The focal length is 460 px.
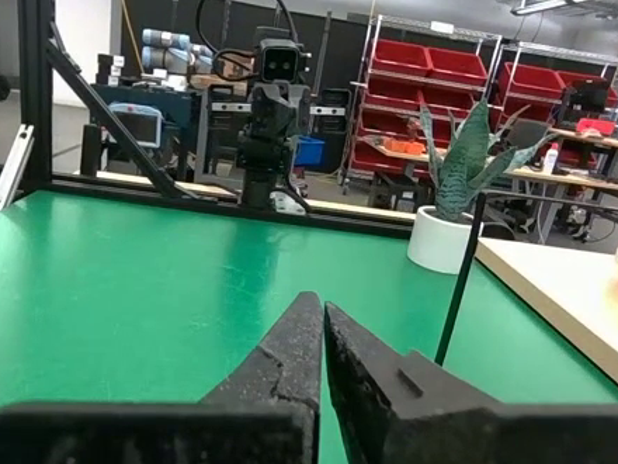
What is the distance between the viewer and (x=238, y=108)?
589 millimetres

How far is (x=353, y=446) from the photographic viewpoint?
8.1 centimetres

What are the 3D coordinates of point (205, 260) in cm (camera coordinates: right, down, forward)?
(-12.5, 3.5, 54.4)

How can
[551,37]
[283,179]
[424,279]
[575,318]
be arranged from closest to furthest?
[575,318], [424,279], [283,179], [551,37]

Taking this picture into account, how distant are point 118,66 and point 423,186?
190.9cm

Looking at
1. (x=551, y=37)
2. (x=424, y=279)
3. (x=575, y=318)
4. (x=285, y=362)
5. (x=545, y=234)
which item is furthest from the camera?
(x=551, y=37)

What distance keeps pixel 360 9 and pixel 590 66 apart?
6.785 feet

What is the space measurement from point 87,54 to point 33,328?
4108 mm

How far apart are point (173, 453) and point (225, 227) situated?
63.8 centimetres

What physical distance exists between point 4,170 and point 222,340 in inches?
17.82

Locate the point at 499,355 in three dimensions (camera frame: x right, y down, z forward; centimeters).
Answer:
(18.7, 12.2, 47.0)

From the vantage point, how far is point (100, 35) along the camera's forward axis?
3724 mm

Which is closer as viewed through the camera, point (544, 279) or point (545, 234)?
point (544, 279)

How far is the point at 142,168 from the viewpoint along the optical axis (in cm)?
68.3

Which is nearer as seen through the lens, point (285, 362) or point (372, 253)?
point (285, 362)

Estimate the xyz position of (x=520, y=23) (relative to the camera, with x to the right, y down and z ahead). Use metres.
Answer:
(1.991, -1.978, 4.461)

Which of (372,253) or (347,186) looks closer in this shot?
(372,253)

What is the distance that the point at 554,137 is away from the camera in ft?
11.640

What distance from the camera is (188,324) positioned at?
41.5 cm

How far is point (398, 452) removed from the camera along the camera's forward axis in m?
0.059

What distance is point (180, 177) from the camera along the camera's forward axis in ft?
8.399

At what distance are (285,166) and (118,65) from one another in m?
2.004

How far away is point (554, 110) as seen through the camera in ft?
12.542
